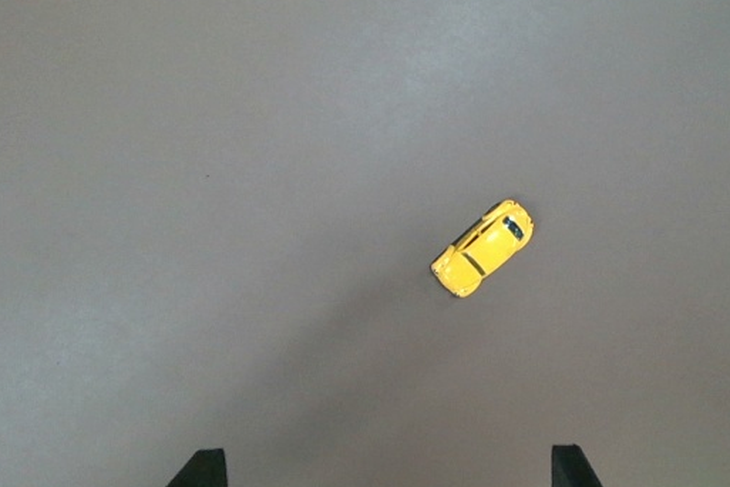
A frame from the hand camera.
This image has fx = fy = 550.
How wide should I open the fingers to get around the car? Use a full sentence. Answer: The estimated width of the car is 0.046 metres.
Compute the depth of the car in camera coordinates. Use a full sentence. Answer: The depth of the car is 0.520 metres.
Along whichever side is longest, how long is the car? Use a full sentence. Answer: The actual length of the car is close to 0.109 metres.
